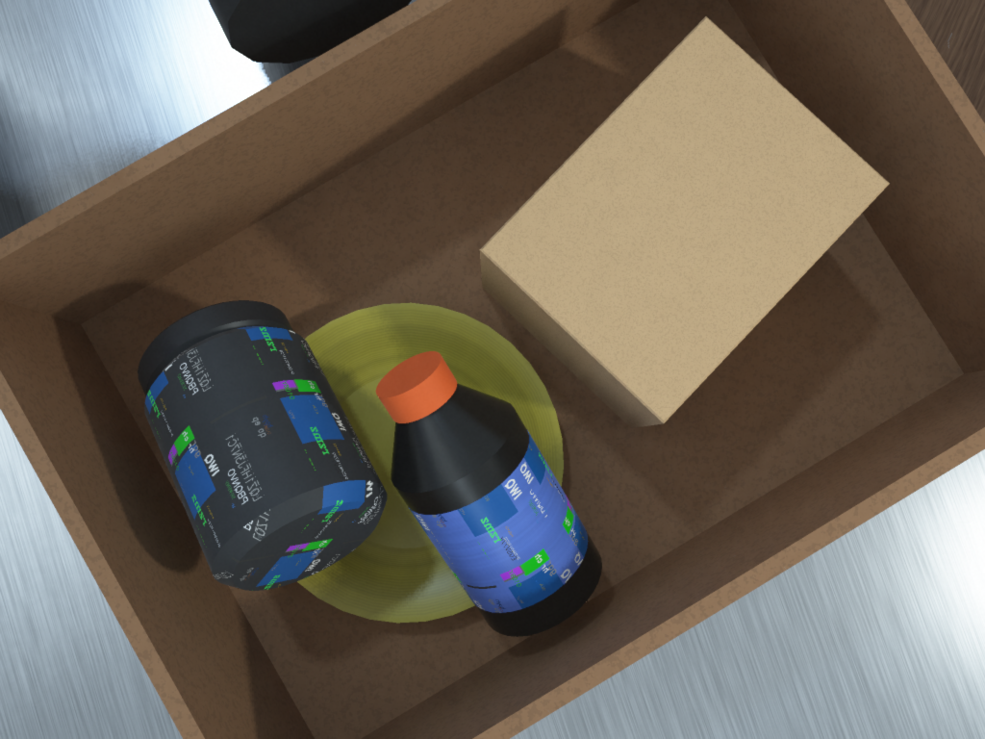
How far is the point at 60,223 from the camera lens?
0.380 metres

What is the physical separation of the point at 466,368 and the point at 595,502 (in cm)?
9.2

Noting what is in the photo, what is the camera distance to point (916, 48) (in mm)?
385

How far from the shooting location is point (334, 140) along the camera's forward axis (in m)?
0.453

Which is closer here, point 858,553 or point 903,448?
point 903,448

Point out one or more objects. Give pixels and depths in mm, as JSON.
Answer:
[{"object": "box", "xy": [676, 227], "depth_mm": 400}, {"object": "jar", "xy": [257, 445], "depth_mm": 383}]

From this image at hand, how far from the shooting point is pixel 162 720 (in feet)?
1.584

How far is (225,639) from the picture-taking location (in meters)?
0.440

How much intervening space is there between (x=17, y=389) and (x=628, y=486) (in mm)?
276

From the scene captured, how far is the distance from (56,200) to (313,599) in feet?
0.789

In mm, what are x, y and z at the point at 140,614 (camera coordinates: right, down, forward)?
(-132, 92, 372)

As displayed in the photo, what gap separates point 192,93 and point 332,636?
0.283 metres

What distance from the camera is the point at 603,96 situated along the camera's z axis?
1.651 ft

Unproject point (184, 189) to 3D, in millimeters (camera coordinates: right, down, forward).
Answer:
(-128, -75, 412)

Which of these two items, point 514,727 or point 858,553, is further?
point 858,553

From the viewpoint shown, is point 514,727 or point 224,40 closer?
point 514,727

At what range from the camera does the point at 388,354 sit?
0.484m

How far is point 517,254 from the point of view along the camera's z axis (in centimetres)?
40.0
